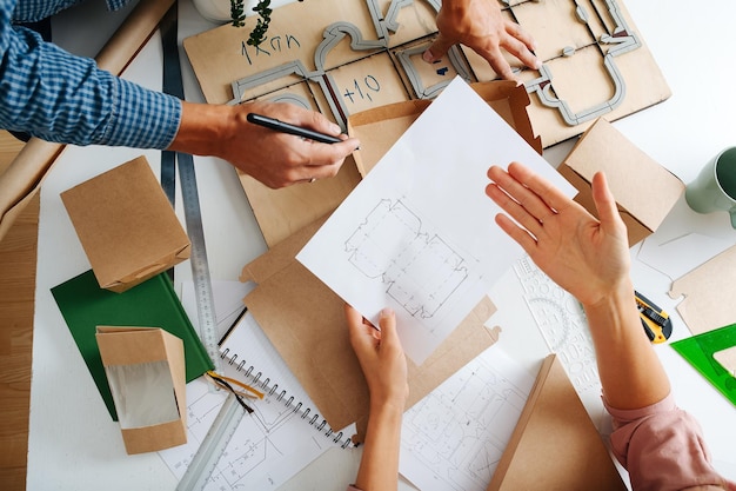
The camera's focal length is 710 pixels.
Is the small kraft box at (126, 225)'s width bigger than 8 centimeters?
Yes
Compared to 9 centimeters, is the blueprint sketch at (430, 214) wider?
Yes
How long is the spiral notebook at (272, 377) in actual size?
Approx. 20.8 centimeters
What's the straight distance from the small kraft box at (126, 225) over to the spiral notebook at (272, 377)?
Approx. 26.4 centimeters
